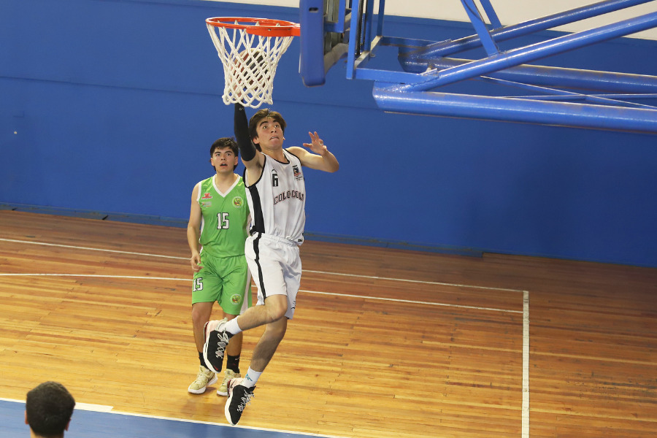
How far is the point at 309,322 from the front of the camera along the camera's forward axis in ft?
45.9

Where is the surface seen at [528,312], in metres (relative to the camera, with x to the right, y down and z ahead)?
(2.14, 1.00, 15.39)

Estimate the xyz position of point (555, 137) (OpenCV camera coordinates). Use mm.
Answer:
(3041, -1089, 19281)

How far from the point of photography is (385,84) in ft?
24.7

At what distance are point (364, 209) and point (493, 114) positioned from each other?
43.8 ft

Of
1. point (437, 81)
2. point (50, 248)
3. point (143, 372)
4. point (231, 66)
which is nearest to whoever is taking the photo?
point (437, 81)

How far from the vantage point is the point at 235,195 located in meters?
10.9

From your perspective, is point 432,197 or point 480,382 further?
point 432,197

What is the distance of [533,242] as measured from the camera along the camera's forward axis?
784 inches

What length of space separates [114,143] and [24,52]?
178 cm

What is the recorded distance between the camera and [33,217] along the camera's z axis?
2011cm

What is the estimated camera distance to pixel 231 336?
32.7 feet

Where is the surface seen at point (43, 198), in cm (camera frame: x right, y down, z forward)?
(-414, -29, 2094)

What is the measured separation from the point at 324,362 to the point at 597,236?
8502mm

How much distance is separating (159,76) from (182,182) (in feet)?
5.20

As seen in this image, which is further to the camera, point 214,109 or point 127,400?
point 214,109

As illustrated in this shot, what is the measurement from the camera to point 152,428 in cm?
950

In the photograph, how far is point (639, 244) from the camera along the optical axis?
19.7 meters

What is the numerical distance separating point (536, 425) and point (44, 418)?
610 centimetres

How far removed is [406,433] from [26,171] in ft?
39.8

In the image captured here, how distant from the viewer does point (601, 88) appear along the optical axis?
8687 millimetres

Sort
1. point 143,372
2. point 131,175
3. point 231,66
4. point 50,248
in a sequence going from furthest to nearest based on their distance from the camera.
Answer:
point 131,175 > point 50,248 > point 143,372 > point 231,66

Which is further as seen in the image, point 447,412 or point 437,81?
point 447,412
